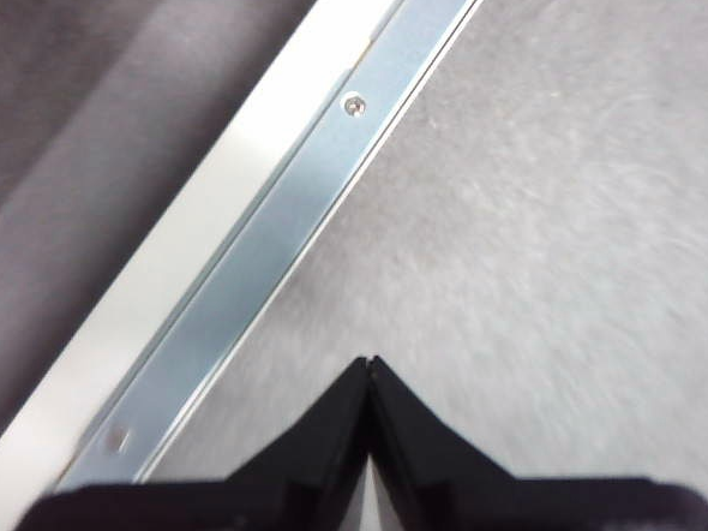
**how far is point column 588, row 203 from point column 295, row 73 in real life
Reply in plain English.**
About 13.9cm.

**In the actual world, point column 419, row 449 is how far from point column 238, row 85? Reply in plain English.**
Close to 16.8cm.

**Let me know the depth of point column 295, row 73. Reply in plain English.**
Maybe 15.6cm.

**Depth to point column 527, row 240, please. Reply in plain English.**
Point column 527, row 240 sits about 22.4cm away.

